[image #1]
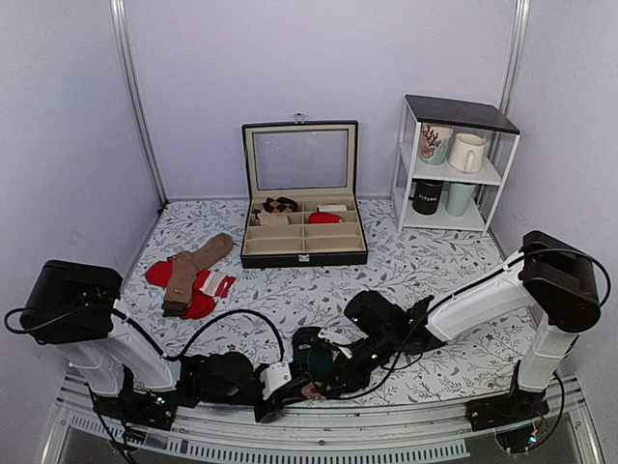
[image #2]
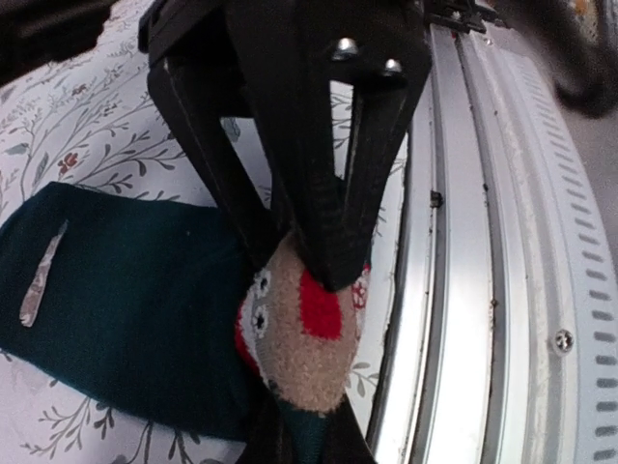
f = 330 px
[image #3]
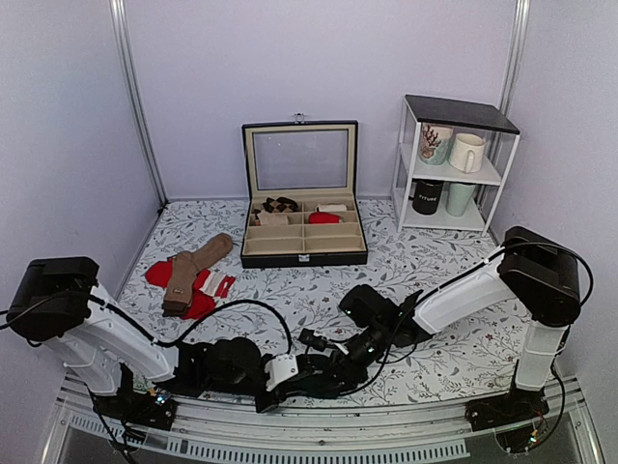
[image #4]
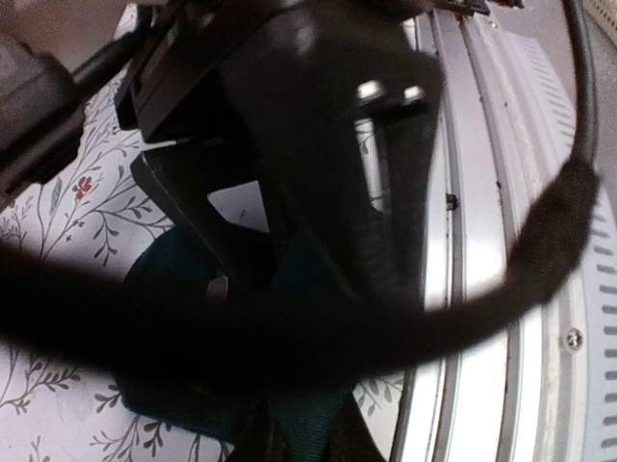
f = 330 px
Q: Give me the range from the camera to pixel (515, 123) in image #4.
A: 6.8 inches or so.
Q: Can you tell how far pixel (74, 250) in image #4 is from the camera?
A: Approximately 5.6 inches.
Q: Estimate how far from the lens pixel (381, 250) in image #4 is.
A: It's 2.7 inches away.
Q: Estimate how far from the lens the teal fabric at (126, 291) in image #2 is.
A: The depth is 4.4 inches.
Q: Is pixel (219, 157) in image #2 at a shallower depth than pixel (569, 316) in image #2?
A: Yep
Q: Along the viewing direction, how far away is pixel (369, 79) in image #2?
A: That's 3.3 inches.
